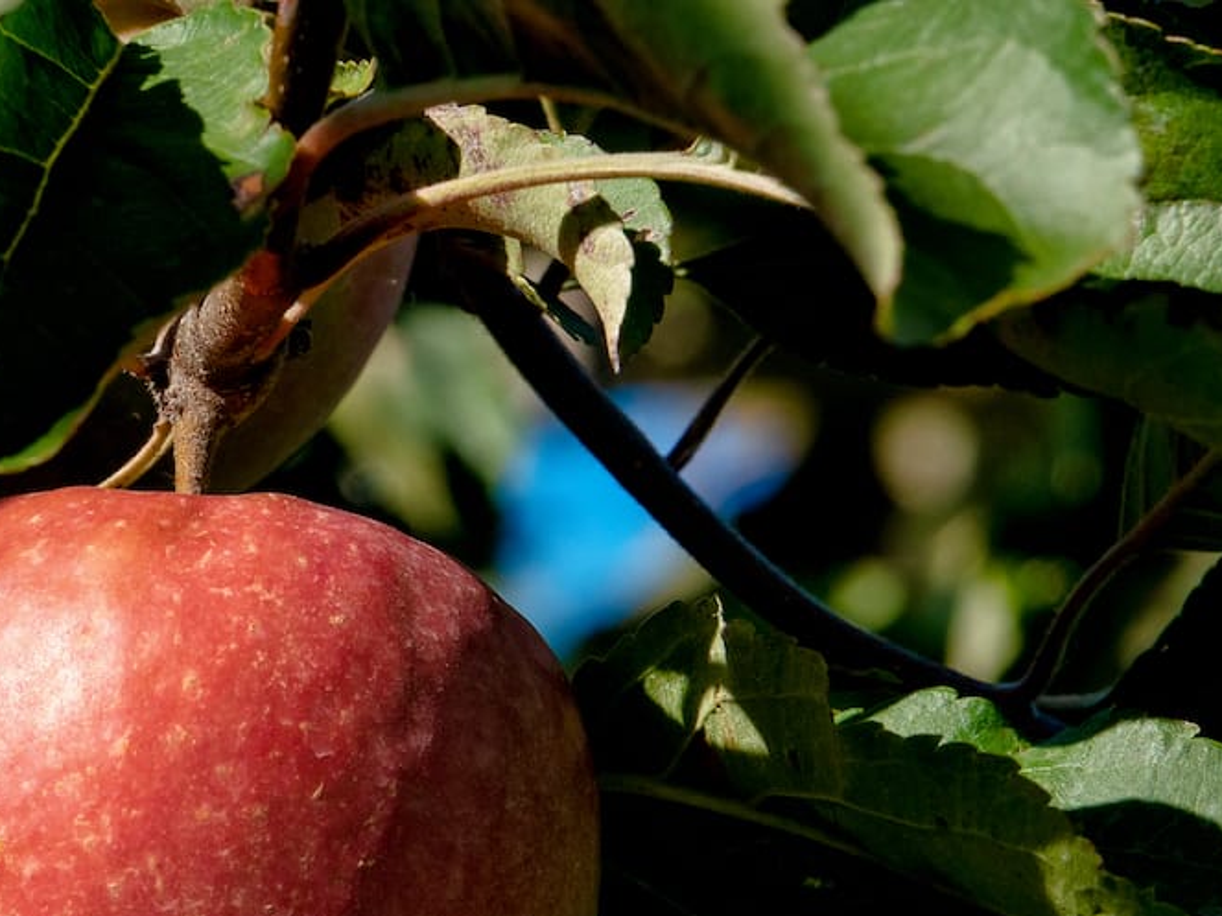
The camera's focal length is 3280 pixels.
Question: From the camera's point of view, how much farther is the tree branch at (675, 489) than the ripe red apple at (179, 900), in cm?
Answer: It's 8.5cm farther away.

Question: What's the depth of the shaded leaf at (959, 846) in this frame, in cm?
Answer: Approximately 28.7cm.

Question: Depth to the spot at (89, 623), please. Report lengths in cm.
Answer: The spot at (89, 623) sits about 27.5cm away.

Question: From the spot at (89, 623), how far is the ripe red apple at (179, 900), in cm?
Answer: Approximately 2.5cm.

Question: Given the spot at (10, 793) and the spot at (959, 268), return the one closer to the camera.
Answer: the spot at (959, 268)

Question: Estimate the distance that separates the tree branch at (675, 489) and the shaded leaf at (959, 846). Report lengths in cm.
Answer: Approximately 7.9cm.

